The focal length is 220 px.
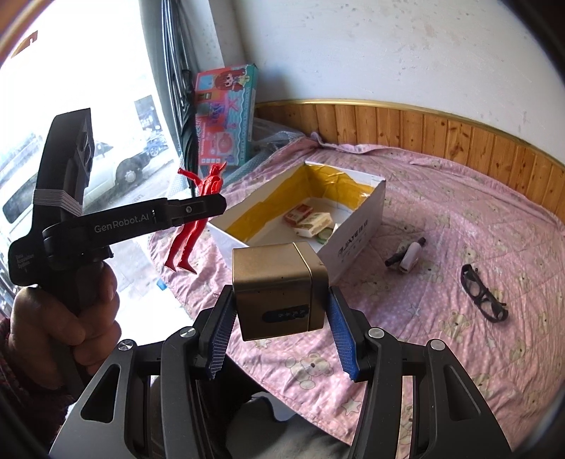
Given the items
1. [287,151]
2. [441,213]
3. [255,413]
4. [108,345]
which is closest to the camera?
[108,345]

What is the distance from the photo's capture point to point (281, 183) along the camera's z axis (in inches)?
20.37

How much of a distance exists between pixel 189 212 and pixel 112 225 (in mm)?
65

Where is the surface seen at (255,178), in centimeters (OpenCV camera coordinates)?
(-9.1, -21.2, 80.0)

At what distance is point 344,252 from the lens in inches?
14.21

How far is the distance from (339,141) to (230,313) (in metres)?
0.925

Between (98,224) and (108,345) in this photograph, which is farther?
(108,345)

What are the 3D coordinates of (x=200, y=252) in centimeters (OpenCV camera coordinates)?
(-19.8, 4.7, 52.1)

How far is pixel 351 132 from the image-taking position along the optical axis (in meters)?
0.796

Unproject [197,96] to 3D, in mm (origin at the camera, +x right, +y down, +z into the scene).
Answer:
(-390, -654, 831)

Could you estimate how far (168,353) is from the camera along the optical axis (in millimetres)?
63

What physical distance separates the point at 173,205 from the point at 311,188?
0.495m

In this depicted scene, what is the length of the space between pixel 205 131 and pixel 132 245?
209.9 centimetres

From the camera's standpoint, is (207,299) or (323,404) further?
(207,299)

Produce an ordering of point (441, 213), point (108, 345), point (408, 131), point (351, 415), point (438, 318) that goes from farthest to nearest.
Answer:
point (408, 131)
point (441, 213)
point (438, 318)
point (351, 415)
point (108, 345)

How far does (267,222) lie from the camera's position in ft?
1.729

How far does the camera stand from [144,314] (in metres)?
1.442

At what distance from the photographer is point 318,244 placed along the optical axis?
47.5 centimetres

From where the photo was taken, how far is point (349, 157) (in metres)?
0.788

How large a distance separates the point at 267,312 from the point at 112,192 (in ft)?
15.401

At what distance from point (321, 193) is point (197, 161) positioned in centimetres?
51.9

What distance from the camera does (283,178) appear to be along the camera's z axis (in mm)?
517

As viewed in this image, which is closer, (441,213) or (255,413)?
(255,413)
